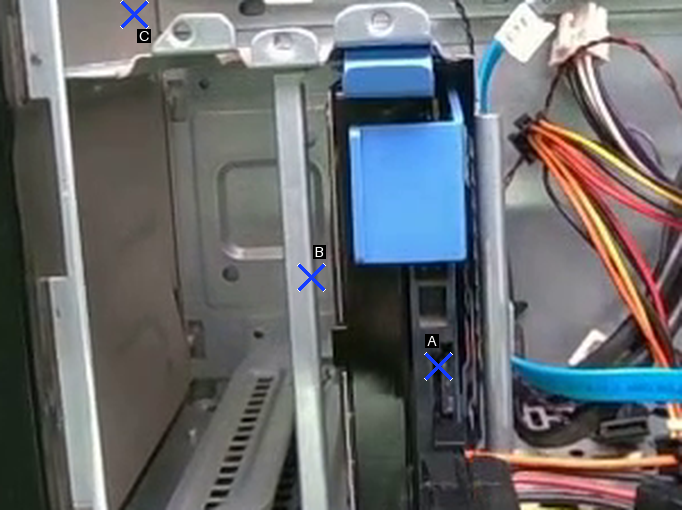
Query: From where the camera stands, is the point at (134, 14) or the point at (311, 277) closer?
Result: The point at (311, 277).
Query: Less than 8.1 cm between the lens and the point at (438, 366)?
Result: No.
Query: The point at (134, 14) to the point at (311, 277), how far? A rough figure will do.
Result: 15 cm.
